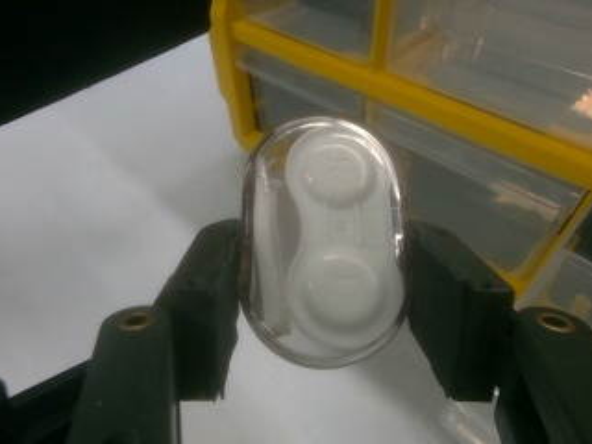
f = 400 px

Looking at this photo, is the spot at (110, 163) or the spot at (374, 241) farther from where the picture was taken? The spot at (110, 163)
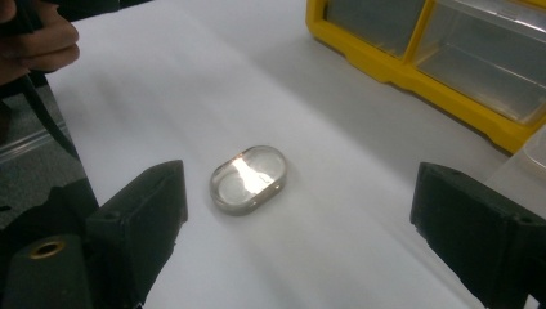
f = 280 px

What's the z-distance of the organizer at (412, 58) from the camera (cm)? 27.5 centimeters
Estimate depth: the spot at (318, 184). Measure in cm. 22.6 centimeters
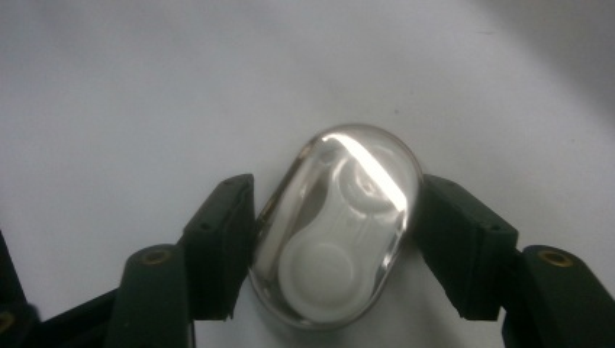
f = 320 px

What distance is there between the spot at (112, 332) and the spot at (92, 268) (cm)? 7.8 centimeters
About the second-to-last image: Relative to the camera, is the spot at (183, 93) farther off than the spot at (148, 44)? No
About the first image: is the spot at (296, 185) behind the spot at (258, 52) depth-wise No
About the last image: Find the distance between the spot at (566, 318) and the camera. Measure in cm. 4.9 centimeters
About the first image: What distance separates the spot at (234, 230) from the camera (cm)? 8.4 centimeters
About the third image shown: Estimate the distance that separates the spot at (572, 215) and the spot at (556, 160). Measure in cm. 2.0 centimeters
